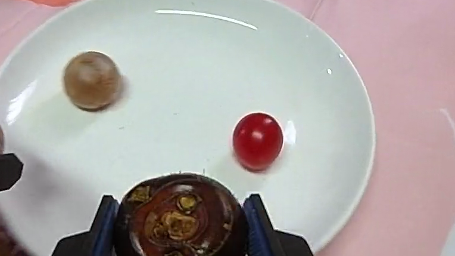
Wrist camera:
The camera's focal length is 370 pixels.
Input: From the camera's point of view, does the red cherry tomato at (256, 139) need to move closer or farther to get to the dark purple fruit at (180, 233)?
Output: closer
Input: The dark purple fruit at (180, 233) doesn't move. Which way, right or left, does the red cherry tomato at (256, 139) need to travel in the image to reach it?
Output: left
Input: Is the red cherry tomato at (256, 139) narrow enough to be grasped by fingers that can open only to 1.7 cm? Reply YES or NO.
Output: NO
